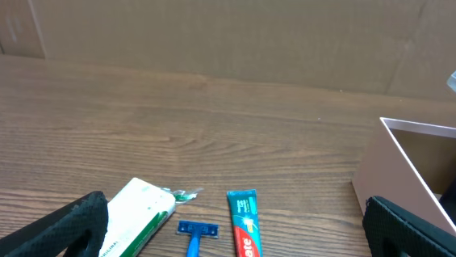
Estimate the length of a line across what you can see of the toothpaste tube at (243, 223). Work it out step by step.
Real size ≈ 2.6 cm
Endpoints: (232, 225), (258, 222)
Apparent size = √((258 − 232)² + (225 − 222)²) = 26 px
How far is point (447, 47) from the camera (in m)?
0.575
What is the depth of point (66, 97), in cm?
46.7
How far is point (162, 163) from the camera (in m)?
0.349
